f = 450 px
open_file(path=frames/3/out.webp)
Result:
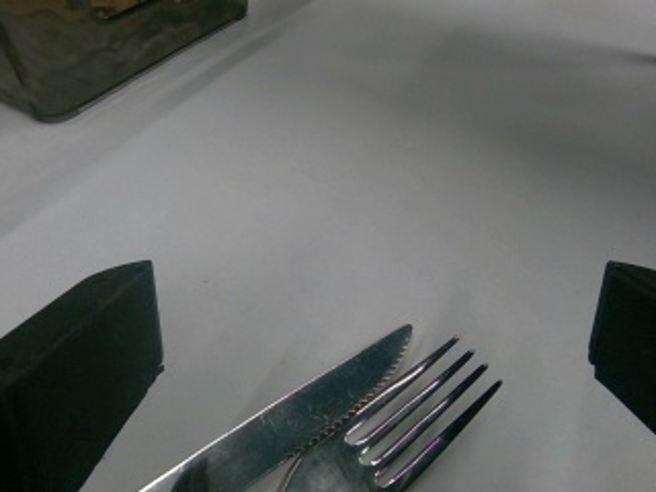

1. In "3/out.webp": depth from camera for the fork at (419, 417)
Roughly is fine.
Close to 13 cm.
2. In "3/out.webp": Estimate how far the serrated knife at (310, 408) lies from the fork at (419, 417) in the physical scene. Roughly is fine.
Around 3 cm.
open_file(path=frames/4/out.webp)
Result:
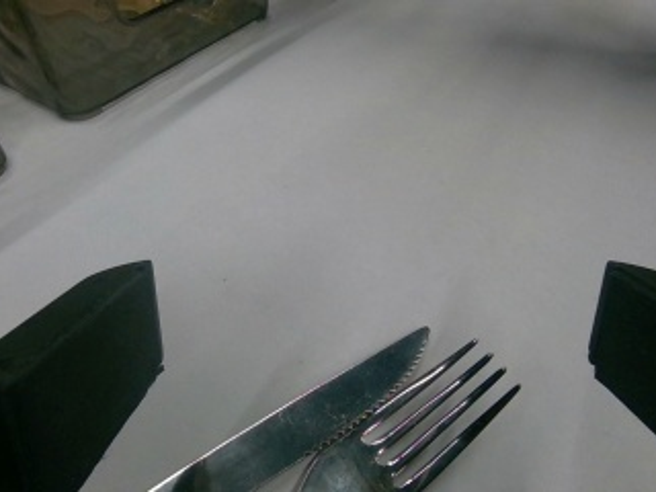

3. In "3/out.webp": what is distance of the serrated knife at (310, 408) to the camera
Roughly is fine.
Roughly 13 cm from the viewpoint.
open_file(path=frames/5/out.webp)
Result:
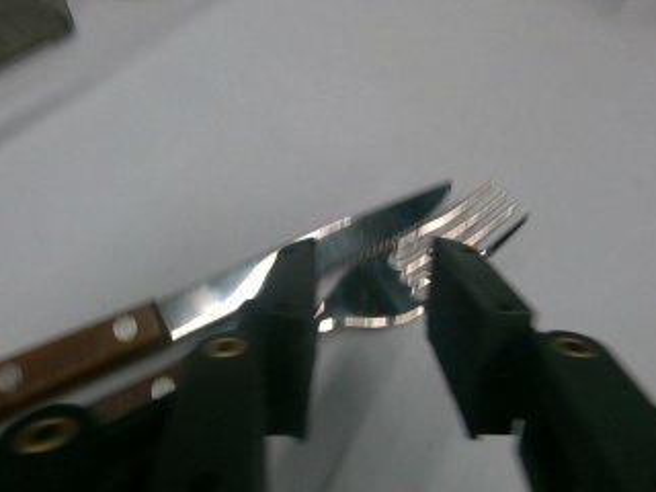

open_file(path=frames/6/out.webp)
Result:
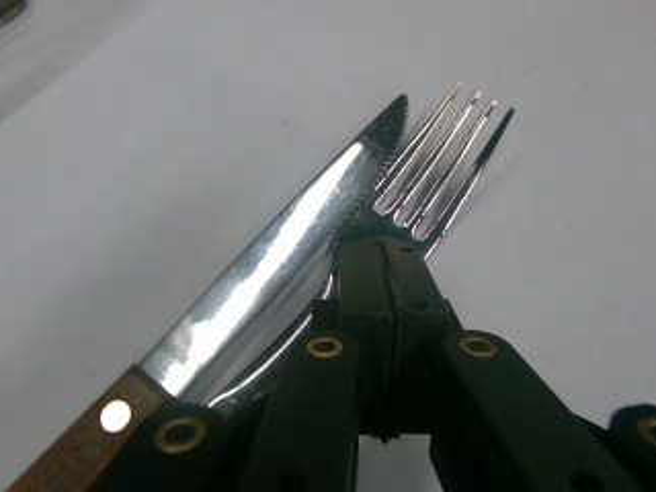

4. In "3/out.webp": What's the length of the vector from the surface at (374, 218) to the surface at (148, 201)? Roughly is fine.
Looks like 9 cm.
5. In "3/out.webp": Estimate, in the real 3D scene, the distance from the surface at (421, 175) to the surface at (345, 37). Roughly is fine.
Close to 13 cm.
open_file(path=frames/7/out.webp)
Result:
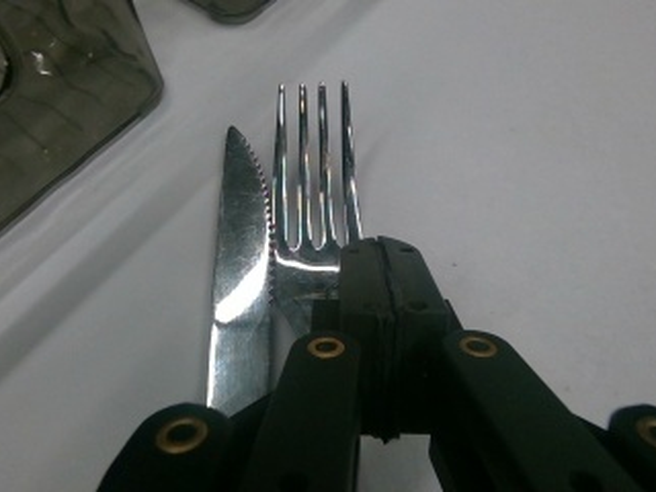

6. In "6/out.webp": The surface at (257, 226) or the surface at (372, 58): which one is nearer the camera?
Should be the surface at (257, 226).
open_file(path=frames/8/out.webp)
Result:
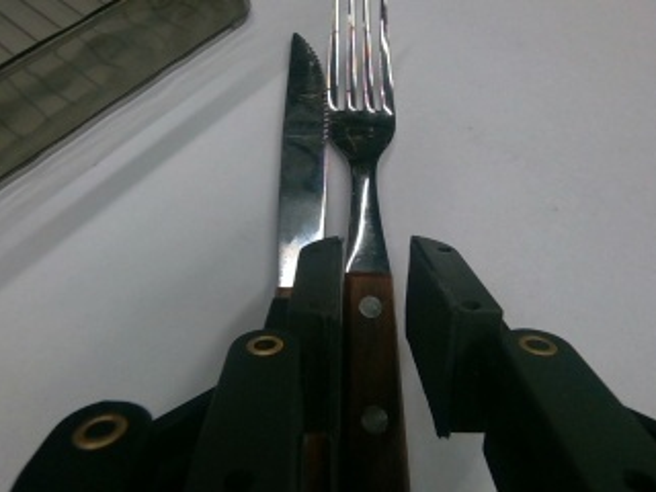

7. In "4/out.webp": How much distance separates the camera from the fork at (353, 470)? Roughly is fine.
The depth is 12 cm.
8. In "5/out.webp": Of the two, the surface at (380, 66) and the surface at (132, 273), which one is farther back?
The surface at (380, 66), it's more distant.
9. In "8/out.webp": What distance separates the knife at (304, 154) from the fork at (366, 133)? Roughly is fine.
I'd say 2 cm.
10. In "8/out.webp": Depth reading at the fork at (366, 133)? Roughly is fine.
15 cm from the camera.
